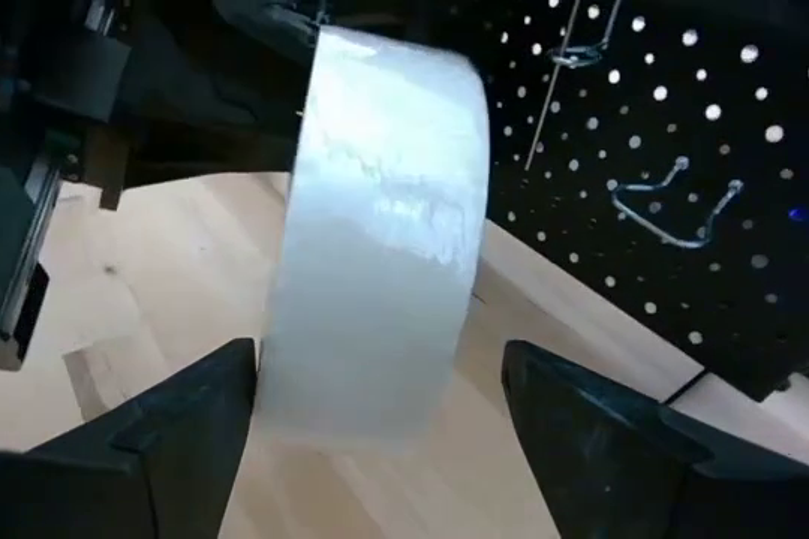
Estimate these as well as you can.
Suppose something hits the silver hook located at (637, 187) on the side next to the tape roll. Does the silver hook move left or right in the image?
Answer: right
Working left-to-right across the frame, which of the tape roll and the silver hook gets handled last, the silver hook or the tape roll?
Answer: the silver hook
Comparing closeness to the camera, which of these claims is accurate: the silver hook is nearer or the tape roll is nearer?
Answer: the tape roll is nearer
